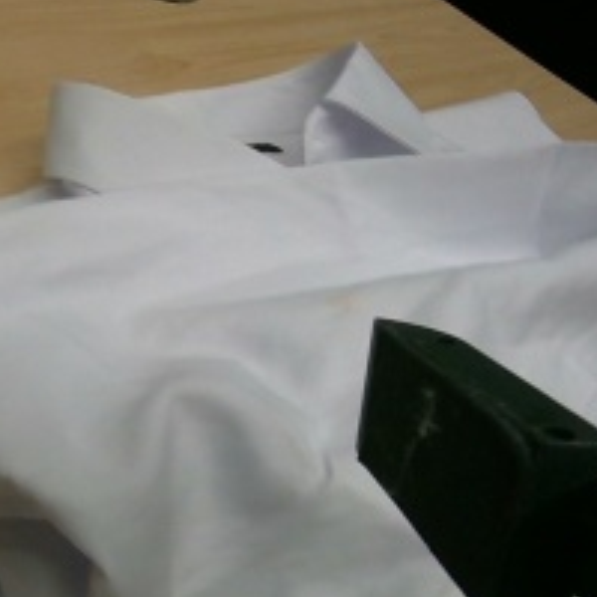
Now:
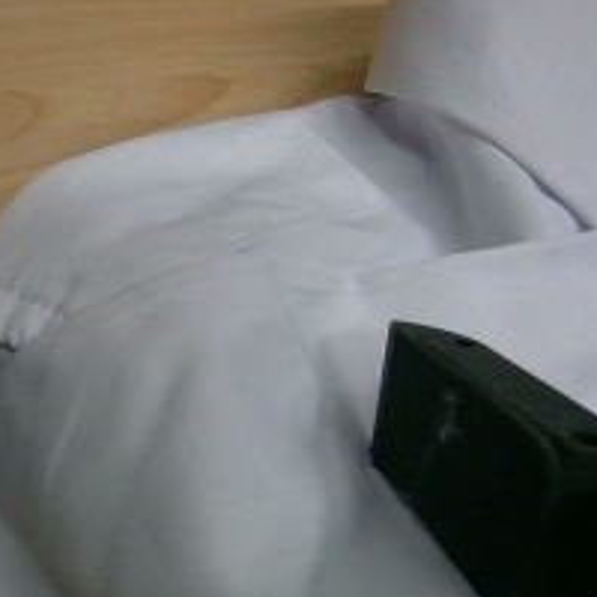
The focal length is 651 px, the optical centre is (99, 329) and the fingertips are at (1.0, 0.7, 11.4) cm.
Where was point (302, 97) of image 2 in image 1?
[21, 187]
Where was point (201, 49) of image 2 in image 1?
out of view
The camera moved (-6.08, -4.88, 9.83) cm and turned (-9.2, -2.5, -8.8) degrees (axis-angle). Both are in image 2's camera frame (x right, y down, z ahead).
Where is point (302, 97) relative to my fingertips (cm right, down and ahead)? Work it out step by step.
Match in image 1: (21, 187)
Lens distortion: small
Corrected for the turn = (21, 187) rotated by (9.2, 2.5, 8.8) degrees = (78, 65)
Parallax in x = 78 - 302 = -224 px
Pixels from centre = 78 - 99 = -21 px
Depth = (focal length × move right - pixels from centre × move ahead) / parallax = (651 × (-6.08) - (-21) × 9.83) / (-224) = (-3958.08 - (-206.43)) / (-224) = -3751.65 / (-224) = 16.7 cm
Right of the camera = (x - centre x) × depth / focal length = (302 - 99) × 16.7 / 651 = 5.2 cm
Down from the camera = (y - centre y) × depth / focal length = (97 - 329) × 16.7 / 651 = -6.0 cm
Offset = (right, down, depth) - fingertips = (5.2, -6.0, 16.7) - (1.0, 0.7, 11.4) = (4.2, -6.7, 5.3) cm
Would closing now pinch that exact spot? no
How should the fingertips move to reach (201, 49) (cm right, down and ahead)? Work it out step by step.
Match in image 1: out of view, so can't triangulate
Depth ≈ 16.7 cm
Right of the camera = (x - centre x) × depth / focal length = (201 - 99) × 16.7 / 651 = 2.6 cm
Down from the camera = (y - centre y) × depth / focal length = (49 - 329) × 16.7 / 651 = -7.2 cm
Offset = (right, down, depth) - fingertips = (2.6, -7.2, 16.7) - (1.0, 0.7, 11.4) = (1.6, -7.9, 5.3) cm
Would closing now pinch that exact spot? no
